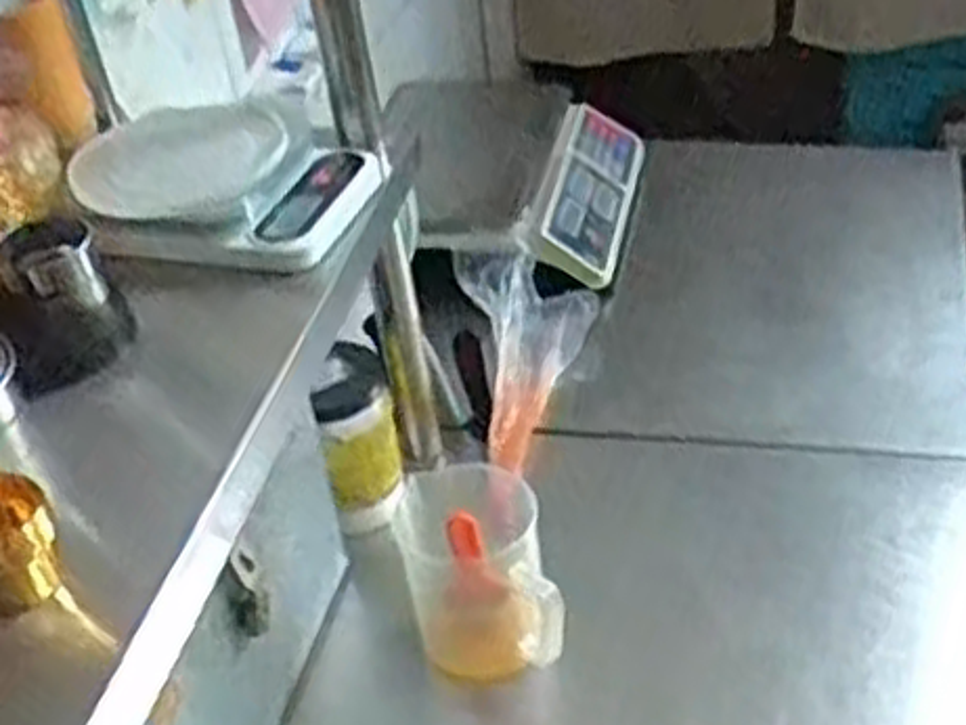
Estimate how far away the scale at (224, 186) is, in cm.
92.6
